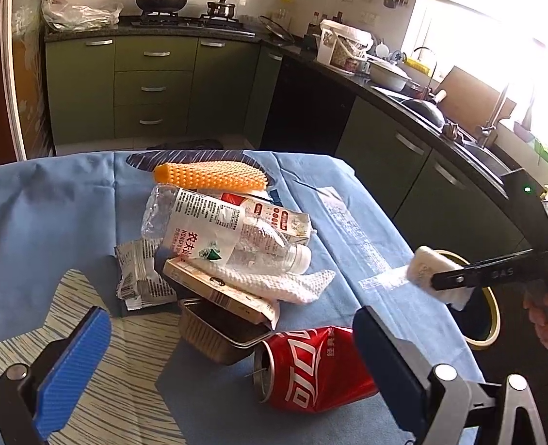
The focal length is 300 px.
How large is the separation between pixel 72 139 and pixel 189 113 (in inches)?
29.79

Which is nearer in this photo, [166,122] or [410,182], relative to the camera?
[410,182]

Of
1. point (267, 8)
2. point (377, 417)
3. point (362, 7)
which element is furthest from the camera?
point (267, 8)

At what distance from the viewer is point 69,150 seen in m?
1.49

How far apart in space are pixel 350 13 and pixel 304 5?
17.43 inches

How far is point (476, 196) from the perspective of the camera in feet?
2.38

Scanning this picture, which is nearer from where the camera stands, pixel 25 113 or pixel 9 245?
pixel 9 245

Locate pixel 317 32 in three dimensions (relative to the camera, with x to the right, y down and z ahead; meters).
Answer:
(0.328, -1.240, 1.670)

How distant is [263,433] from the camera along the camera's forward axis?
0.675 feet

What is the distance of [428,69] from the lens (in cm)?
125.2

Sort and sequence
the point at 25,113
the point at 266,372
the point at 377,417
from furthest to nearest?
the point at 25,113, the point at 377,417, the point at 266,372

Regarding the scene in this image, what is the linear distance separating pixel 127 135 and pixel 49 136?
51.1cm

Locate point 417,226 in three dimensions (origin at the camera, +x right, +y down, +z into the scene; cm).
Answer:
(49.4, 1.2, 93.7)

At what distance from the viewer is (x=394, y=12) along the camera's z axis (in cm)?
132.6

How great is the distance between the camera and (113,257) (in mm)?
292

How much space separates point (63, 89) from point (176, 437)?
5.772 ft

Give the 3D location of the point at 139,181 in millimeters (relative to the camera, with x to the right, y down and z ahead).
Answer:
(-187, -59, 386)

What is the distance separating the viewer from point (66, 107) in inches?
51.51

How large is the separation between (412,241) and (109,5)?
2115 mm

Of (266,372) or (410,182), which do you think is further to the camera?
(410,182)

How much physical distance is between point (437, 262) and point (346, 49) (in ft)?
3.80

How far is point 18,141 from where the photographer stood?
833 mm

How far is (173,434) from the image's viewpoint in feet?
0.60
